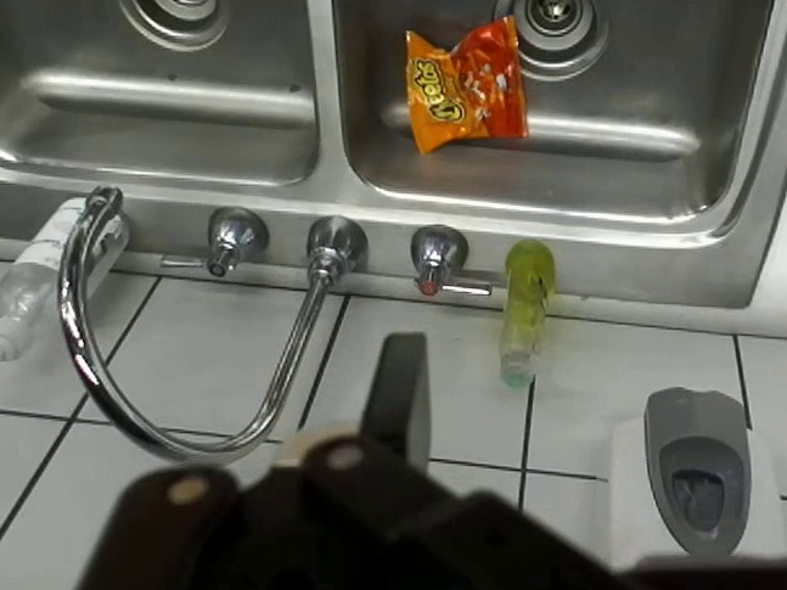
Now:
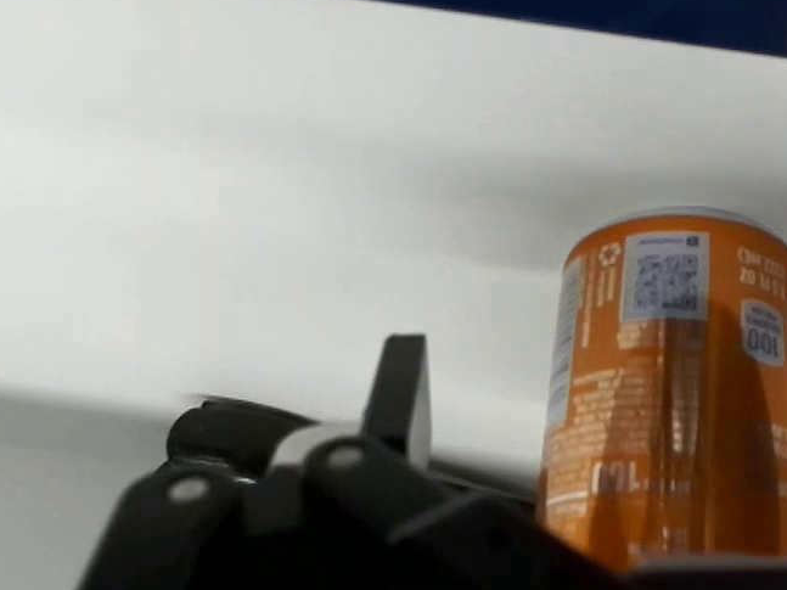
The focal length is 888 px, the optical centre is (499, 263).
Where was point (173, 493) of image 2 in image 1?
on the gripper
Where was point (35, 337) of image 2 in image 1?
out of view
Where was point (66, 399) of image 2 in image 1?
out of view
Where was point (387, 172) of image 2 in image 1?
out of view
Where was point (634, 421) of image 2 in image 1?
out of view
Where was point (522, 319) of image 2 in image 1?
out of view
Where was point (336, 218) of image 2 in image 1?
out of view
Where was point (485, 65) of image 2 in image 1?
out of view
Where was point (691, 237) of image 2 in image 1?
out of view
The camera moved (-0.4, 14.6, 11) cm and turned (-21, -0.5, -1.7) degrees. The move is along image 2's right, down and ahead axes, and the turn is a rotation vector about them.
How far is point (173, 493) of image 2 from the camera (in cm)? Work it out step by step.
Match in image 1: it moves with the camera, so can't triangulate
Depth ≈ 10.6 cm
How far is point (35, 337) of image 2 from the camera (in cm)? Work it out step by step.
Match in image 1: out of view, so can't triangulate
Depth ≈ 31.0 cm
